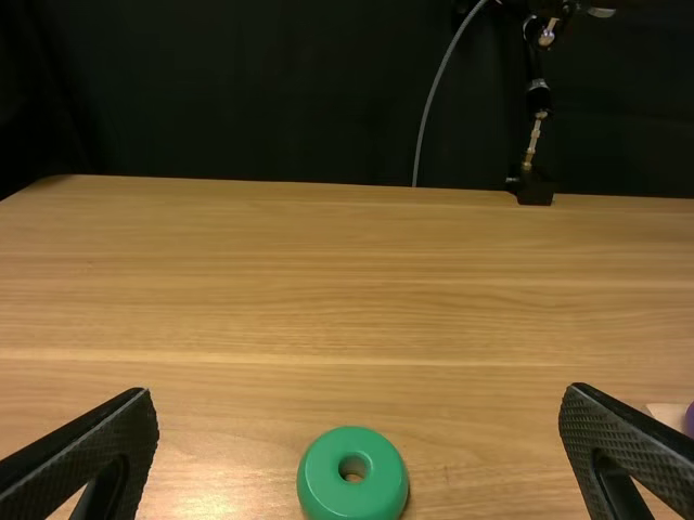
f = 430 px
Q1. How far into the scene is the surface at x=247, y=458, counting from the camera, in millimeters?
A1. 239 mm

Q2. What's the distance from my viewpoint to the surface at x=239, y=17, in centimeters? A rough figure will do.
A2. 58 cm

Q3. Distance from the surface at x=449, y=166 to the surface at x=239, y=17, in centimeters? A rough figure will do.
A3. 38 cm

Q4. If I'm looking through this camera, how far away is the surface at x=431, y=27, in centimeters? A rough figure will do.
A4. 60 cm

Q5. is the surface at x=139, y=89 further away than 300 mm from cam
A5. yes

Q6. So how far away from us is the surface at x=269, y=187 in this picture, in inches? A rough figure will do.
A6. 23 in

